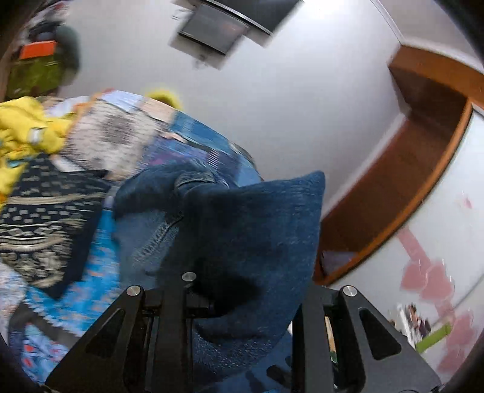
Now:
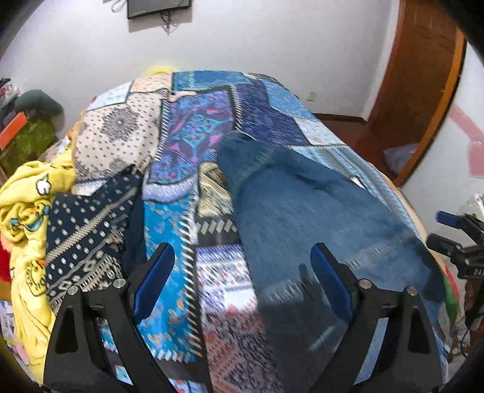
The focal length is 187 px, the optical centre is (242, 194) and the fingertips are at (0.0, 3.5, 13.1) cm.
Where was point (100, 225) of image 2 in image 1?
[64, 205]
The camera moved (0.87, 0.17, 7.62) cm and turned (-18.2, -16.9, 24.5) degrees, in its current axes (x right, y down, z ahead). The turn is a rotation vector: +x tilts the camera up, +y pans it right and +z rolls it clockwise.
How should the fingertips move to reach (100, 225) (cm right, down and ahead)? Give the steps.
In image 1: (64, 205)
Lens distortion: too large to triangulate
Depth by eye ≈ 24.1 cm
Right of the camera ≈ -23.6 cm
Down from the camera ≈ 5.1 cm
Offset = (right, down, depth) − fingertips = (-23.6, 5.1, 24.1) − (0.0, 3.5, 13.1) = (-23.6, 1.6, 11.0) cm
Between the fingers? no
